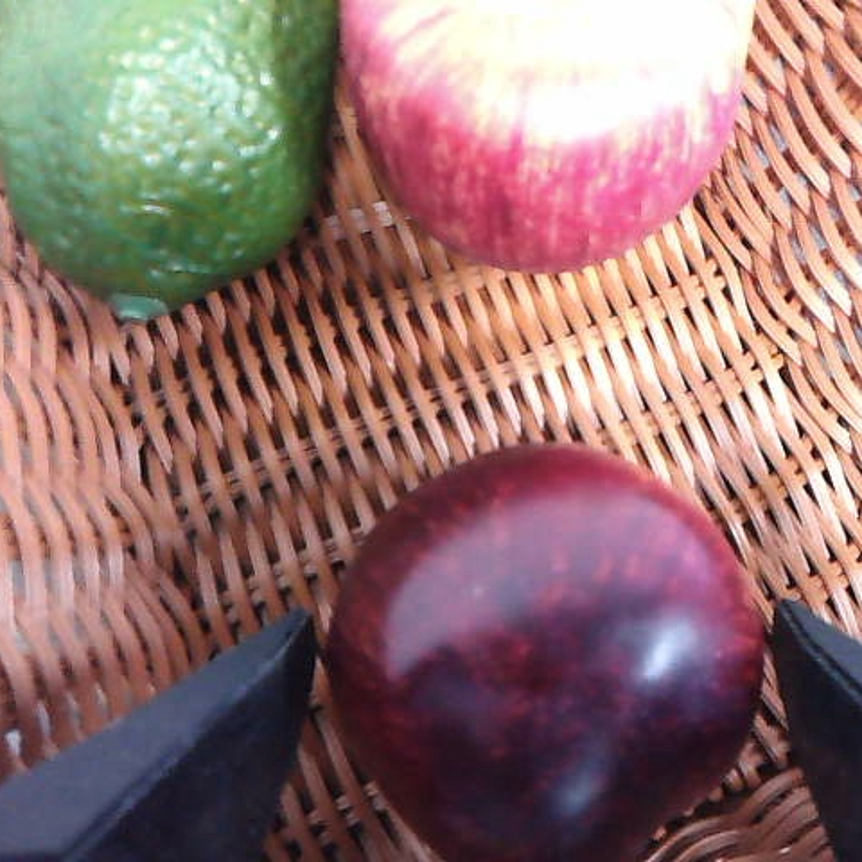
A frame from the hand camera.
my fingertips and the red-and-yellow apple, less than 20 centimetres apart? yes
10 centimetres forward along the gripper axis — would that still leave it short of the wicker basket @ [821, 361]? no
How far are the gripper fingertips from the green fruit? 9.7 centimetres
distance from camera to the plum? 9.8 centimetres
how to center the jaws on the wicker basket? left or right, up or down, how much right 5.6 centimetres, up 2.5 centimetres
